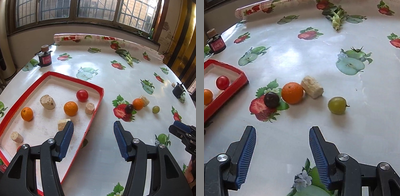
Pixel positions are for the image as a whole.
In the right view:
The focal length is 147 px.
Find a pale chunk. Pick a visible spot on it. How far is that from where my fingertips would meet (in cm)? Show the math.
Where the fingertips would meet: at (282, 132), depth ≈ 12.9 cm
Pale chunk: at (311, 86), depth ≈ 22.6 cm
Ahead = object depth − fingertip depth = 22.6 − 12.9 = 9.7 cm
Right of the fingertips ≈ 4.6 cm
Down from the fingertips ≈ -4.5 cm
Straight-line distance = √(ahead² + right² + down²) = √(9.7² + 4.6² + (-4.5)²) = 11.6 cm
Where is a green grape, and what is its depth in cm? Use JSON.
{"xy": [336, 105], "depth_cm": 19.8}
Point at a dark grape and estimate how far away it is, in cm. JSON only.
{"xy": [272, 99], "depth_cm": 24.0}
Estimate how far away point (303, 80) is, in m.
0.24
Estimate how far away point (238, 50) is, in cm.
45.6
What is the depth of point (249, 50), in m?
0.43
